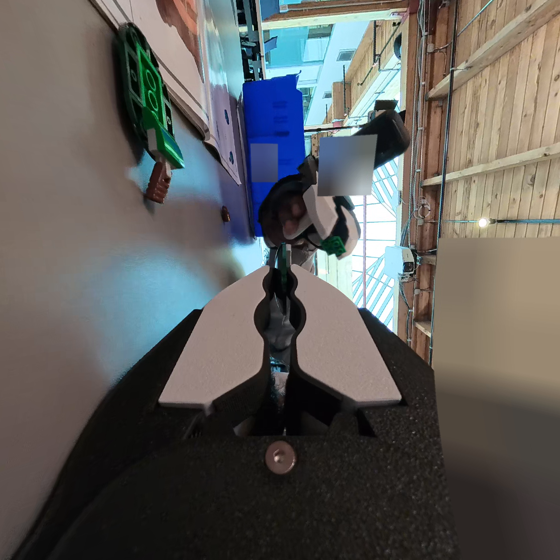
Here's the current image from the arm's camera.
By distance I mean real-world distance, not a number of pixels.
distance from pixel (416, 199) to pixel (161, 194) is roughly 480.9 cm
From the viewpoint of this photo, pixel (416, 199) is 412.1 cm away.
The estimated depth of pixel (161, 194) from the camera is 9.9 cm.
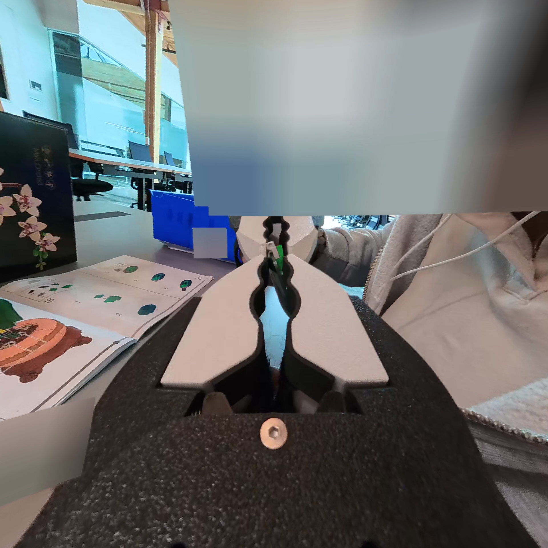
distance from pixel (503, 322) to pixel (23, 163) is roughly 48.1 cm
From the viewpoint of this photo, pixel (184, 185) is 401.0 cm away.
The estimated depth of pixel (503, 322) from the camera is 14.3 cm.
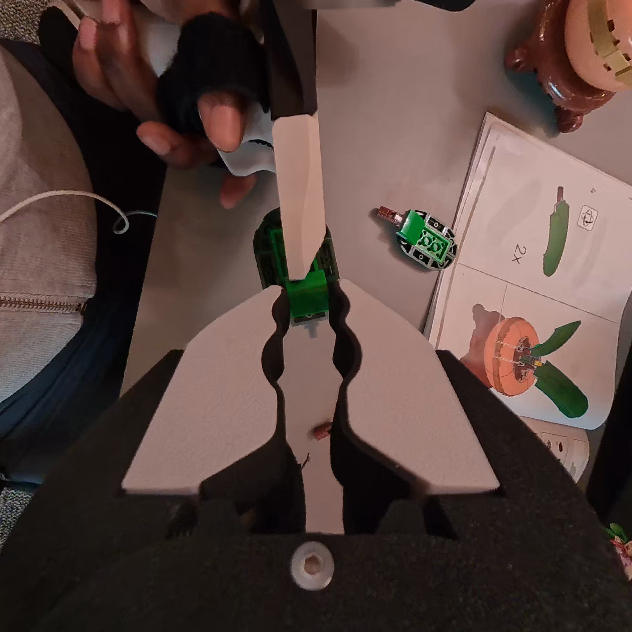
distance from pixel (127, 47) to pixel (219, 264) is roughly 10.4 cm
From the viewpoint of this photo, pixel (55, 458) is 30.3 cm away.
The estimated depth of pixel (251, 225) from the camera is 21.3 cm.
